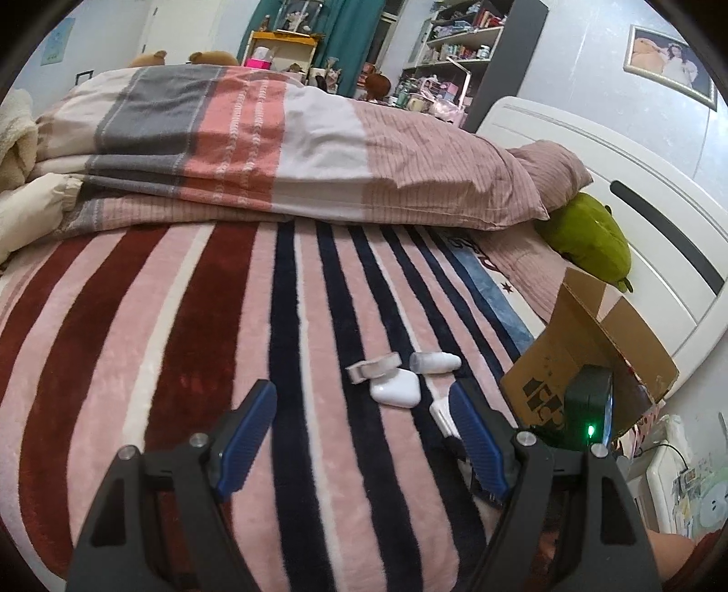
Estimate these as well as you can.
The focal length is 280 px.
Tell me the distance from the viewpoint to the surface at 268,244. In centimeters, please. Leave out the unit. 40.3
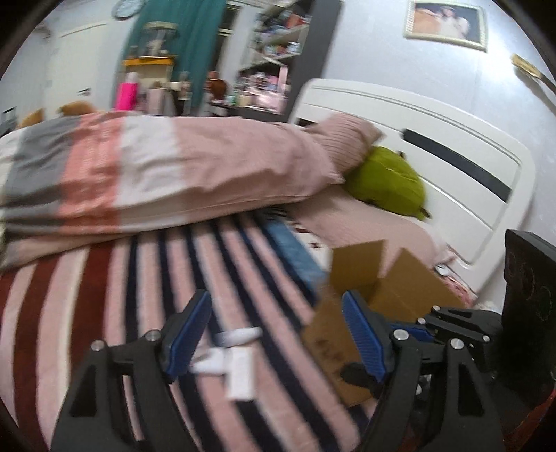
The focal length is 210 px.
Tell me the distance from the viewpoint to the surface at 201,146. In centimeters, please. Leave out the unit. 49.2
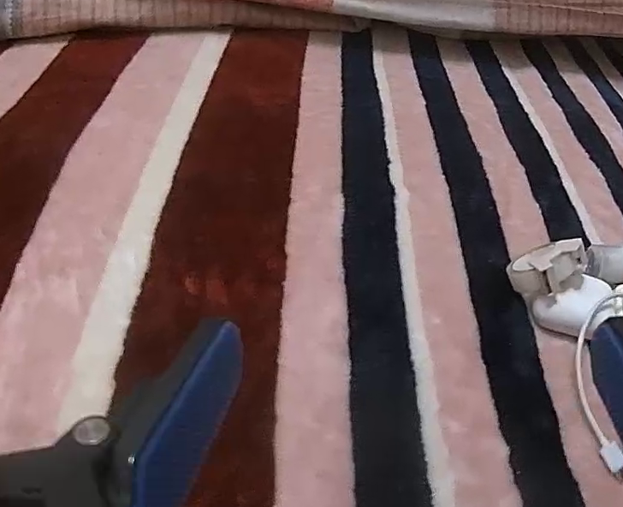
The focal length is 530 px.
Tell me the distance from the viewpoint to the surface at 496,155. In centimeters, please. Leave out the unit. 37.6
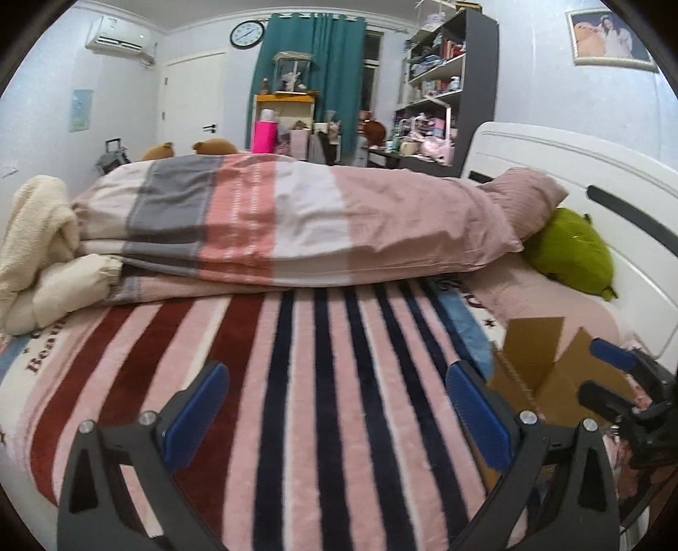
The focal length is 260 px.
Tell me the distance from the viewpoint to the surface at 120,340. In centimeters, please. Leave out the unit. 34.6
